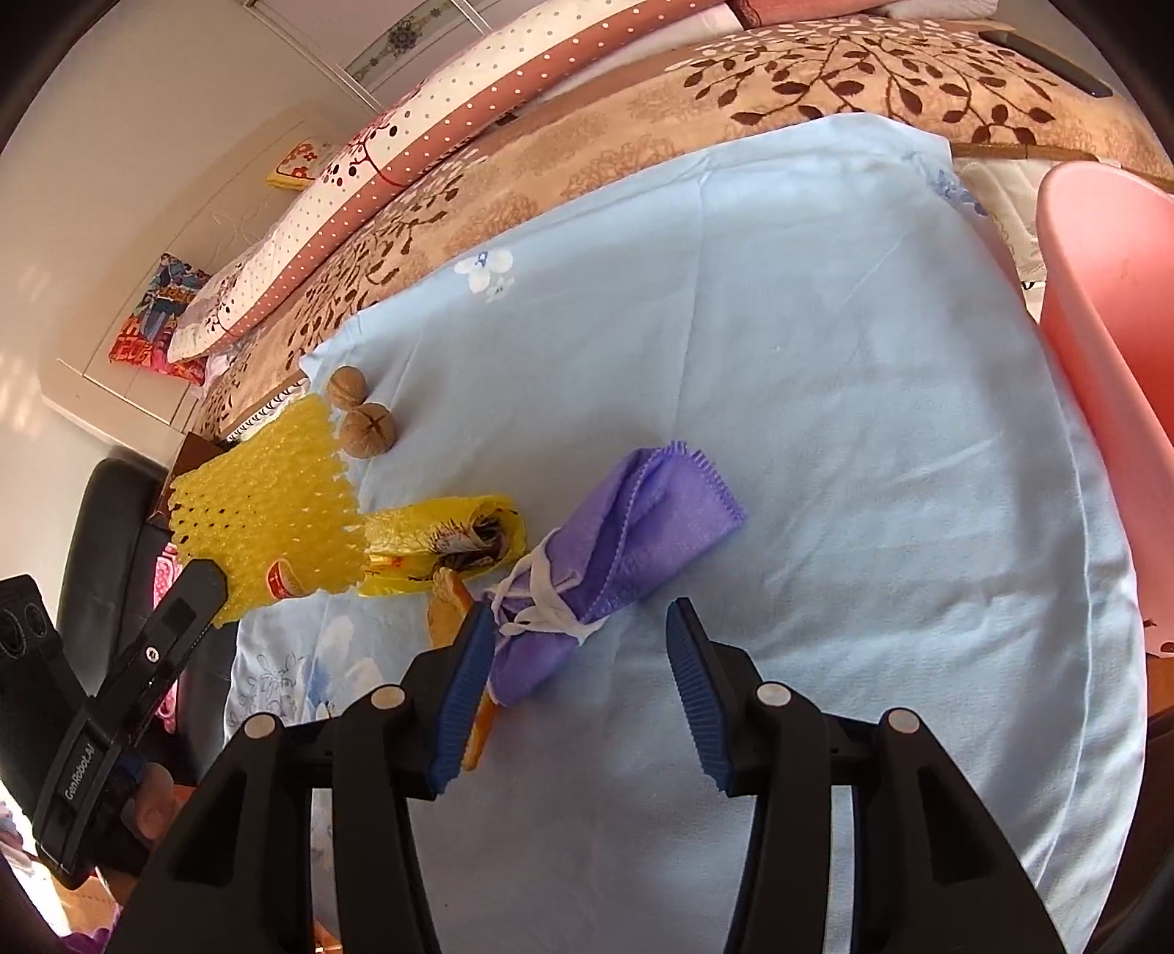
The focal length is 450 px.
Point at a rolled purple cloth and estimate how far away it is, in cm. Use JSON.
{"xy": [624, 536], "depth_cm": 12.9}
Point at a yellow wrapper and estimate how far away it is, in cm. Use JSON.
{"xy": [448, 540], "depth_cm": 16.6}
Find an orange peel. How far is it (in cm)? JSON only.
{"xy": [452, 599], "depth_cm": 16.0}
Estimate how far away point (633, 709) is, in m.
0.128
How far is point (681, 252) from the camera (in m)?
0.196
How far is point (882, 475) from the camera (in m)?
0.116
